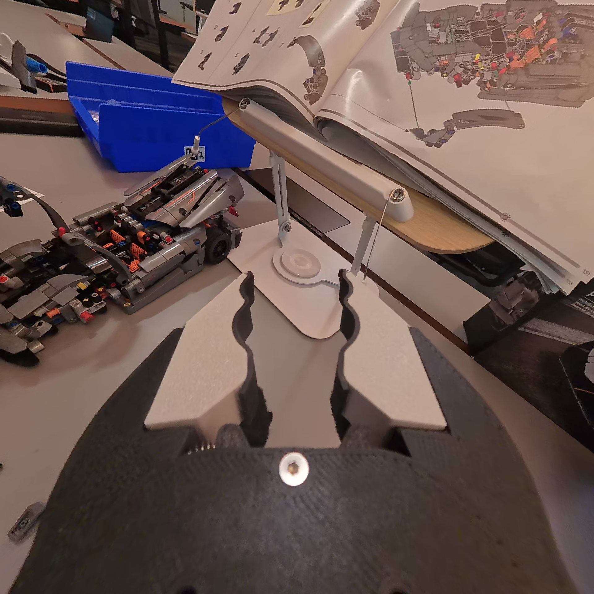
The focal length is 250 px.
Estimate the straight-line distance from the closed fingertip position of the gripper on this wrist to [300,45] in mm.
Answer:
224

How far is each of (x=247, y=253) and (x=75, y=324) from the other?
214 mm

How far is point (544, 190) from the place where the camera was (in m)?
0.174

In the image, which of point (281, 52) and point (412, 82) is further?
point (281, 52)

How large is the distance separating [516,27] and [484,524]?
1.001ft

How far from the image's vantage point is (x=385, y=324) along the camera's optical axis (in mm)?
93

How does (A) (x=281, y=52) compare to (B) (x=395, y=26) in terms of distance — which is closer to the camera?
(B) (x=395, y=26)

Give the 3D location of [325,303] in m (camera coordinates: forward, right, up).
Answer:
(0.342, 0.039, -0.009)

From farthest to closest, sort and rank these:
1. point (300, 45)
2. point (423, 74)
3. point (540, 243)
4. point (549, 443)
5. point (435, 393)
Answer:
point (549, 443)
point (300, 45)
point (423, 74)
point (540, 243)
point (435, 393)

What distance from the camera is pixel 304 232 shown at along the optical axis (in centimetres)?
44.7

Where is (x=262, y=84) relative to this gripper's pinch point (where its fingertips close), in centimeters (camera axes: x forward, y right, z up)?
(7.3, -3.1, 17.7)

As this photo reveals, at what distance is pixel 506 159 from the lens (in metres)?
0.176

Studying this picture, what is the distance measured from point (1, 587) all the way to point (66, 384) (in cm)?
11.7

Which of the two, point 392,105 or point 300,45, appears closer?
point 392,105

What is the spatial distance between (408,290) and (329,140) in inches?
10.76

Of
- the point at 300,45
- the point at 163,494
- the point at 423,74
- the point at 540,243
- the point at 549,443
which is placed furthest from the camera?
the point at 549,443

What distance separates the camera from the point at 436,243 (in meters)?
0.198

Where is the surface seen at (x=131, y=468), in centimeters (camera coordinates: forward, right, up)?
(5.2, -3.5, -3.6)

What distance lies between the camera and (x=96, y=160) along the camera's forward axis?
44.2 cm

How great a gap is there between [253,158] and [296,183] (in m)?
0.139

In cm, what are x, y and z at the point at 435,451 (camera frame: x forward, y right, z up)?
(5.6, 3.1, -3.5)

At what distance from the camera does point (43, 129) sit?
447 millimetres

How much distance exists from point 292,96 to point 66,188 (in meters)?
0.372

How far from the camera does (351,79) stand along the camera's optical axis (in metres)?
0.209

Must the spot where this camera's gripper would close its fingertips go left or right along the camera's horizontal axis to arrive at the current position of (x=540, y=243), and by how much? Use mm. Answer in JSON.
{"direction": "right", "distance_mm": 170}

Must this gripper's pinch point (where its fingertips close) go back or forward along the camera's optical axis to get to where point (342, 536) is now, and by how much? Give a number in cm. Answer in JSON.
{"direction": "back", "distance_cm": 11.1}

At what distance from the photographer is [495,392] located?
316 millimetres
